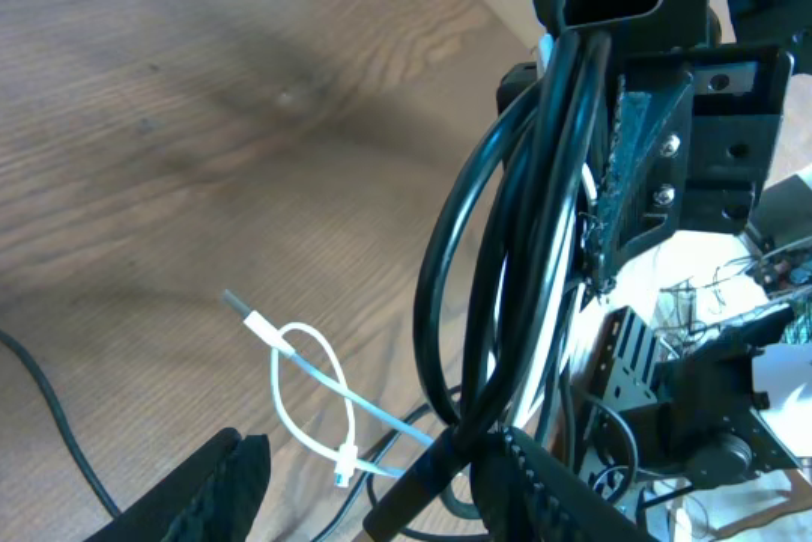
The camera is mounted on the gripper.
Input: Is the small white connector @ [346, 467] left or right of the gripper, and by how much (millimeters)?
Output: Around 11 millimetres to the left.
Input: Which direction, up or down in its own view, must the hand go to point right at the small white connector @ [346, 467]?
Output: Shift down.
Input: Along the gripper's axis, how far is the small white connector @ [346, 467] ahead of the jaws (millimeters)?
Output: I'd say 176 millimetres.
